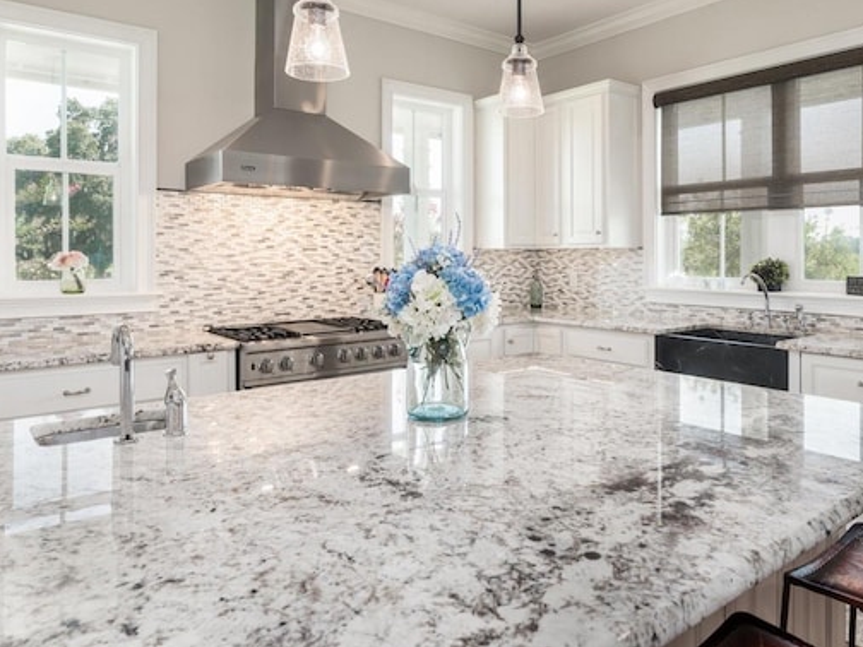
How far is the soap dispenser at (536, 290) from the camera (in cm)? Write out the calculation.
Edge pixels: (536, 275), (536, 310)
Real span ≈ 26.3 cm
Span in pixels = 310 - 275 = 35 px
Focal length ≈ 670 px
Distance from the camera = focal length · real span / span in pixels = 670 · 26.3 / 35 = 503.5 cm
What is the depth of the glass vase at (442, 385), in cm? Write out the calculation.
Edge pixels: (438, 341), (438, 422)
Real span ≈ 19.1 cm
Span in pixels = 422 - 341 = 81 px
Distance from the camera = focal length · real span / span in pixels = 670 · 19.1 / 81 = 158.0 cm
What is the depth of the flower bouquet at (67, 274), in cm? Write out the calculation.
Edge pixels: (68, 250), (68, 294)
Real span ≈ 21.1 cm
Span in pixels = 294 - 250 = 44 px
Distance from the camera = focal length · real span / span in pixels = 670 · 21.1 / 44 = 321.3 cm
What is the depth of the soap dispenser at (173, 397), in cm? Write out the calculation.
Edge pixels: (175, 367), (174, 436)
Real span ≈ 15.4 cm
Span in pixels = √((175 - 174)² + (436 - 367)²) = 69 px
Distance from the camera = focal length · real span / span in pixels = 670 · 15.4 / 69 = 149.5 cm
